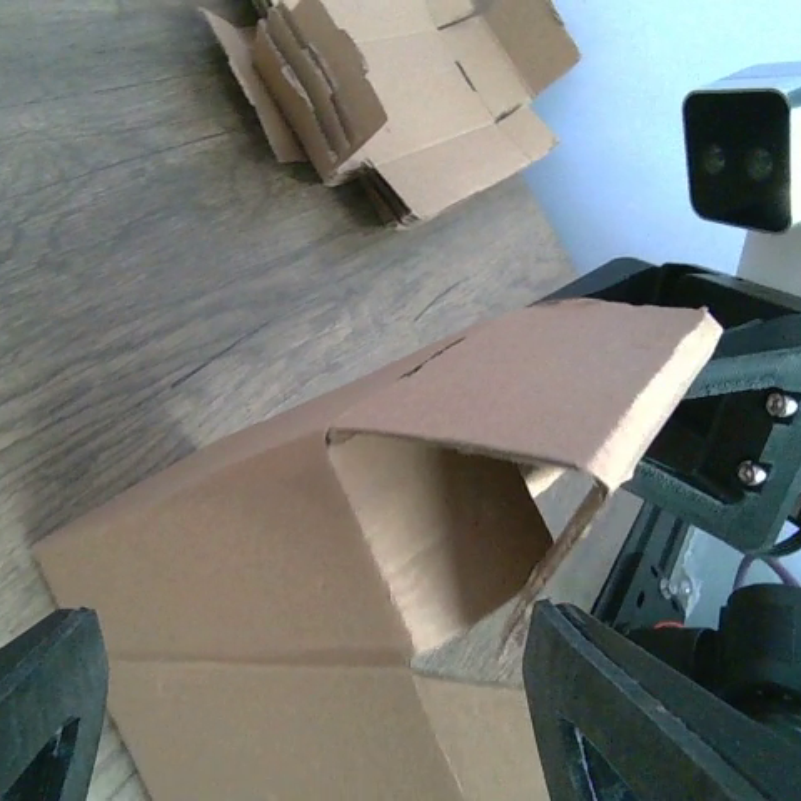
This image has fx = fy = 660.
Looking down the gripper's axis, the fingertips are behind the paper box at [269, 583] by 2.5 in.
The side offset from the fingertips to the paper box at [269, 583] works out to 0.5 in to the left.
